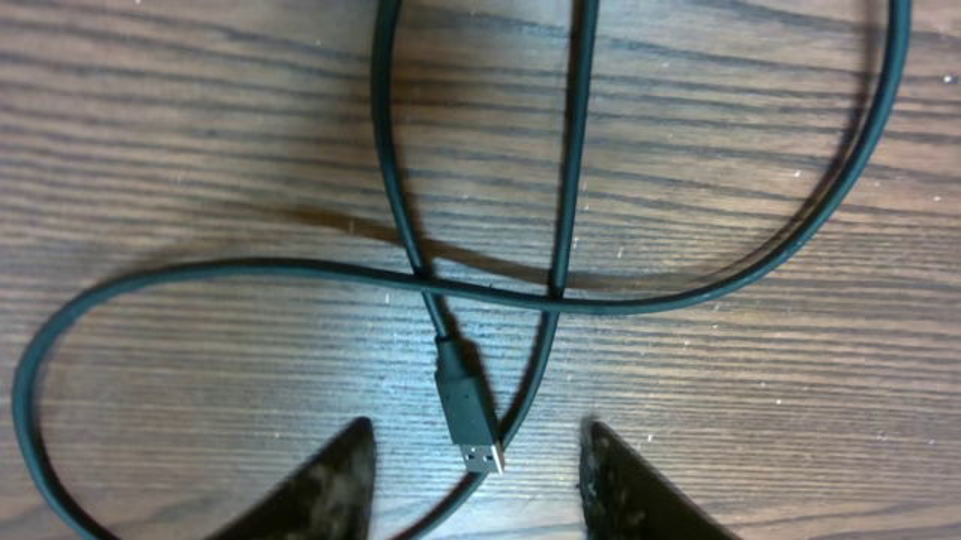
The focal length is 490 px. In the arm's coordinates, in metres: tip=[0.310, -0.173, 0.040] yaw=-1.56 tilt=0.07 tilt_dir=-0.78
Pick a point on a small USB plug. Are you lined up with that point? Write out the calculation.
Small USB plug: at (461, 389)
Spot straight below the gripper: (470, 323)
Error right in the picture ≈ -0.003 m
Error up in the picture ≈ -0.017 m
Picture right, in the arm's axes = (cos(yaw), sin(yaw)) = (cos(-1.56), sin(-1.56)) = (0.011, -1.000)
Picture up, in the arm's axes = (-sin(yaw), cos(yaw)) = (1.000, 0.011)
Move = error right * picture right + error up * picture up = -0.003 * (0.011, -1.000) + (-0.017) * (1.000, 0.011) = (-0.017, 0.003) m
Goal = tip + move = (0.310, -0.173) + (-0.017, 0.003) = (0.293, -0.170) m
Distance to move = sqrt((-0.017)^2 + 0.003^2) = 0.017 m
Lined up (within 0.02 m)? 0.017 < 0.02, so yes
